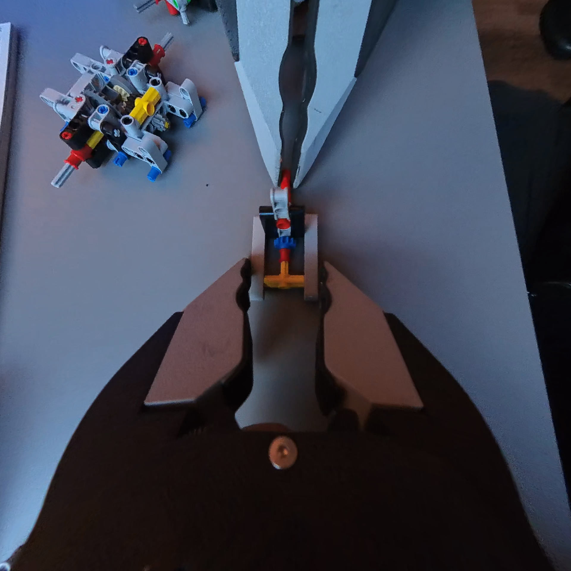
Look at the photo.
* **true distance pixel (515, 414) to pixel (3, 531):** 29 cm.
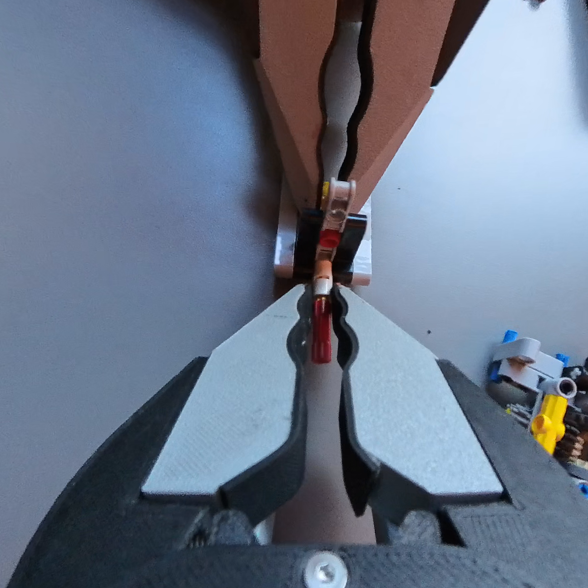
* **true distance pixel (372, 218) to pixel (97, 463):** 14 cm.
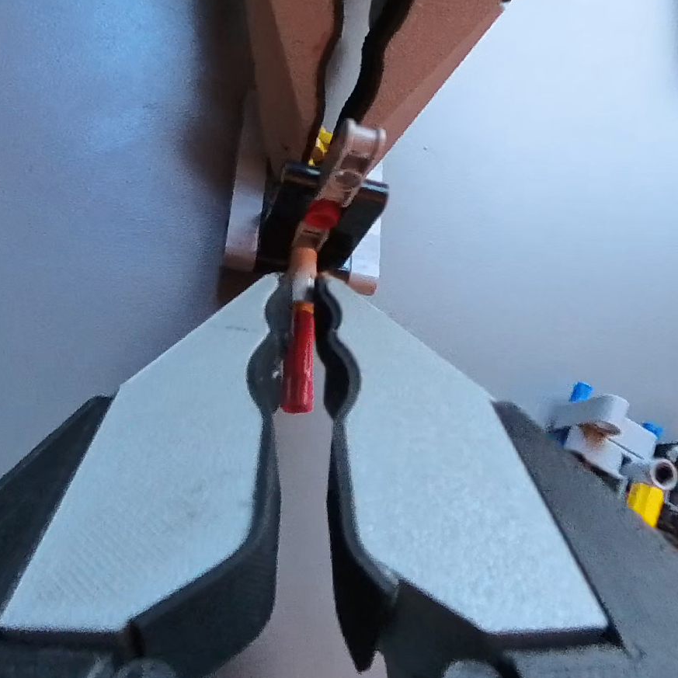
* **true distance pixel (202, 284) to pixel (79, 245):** 3 cm.
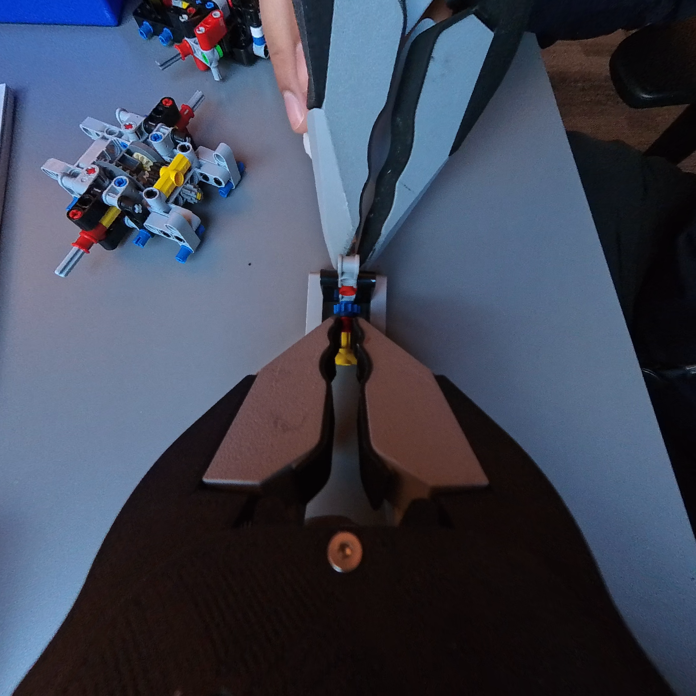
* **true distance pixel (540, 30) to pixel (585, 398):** 27 cm.
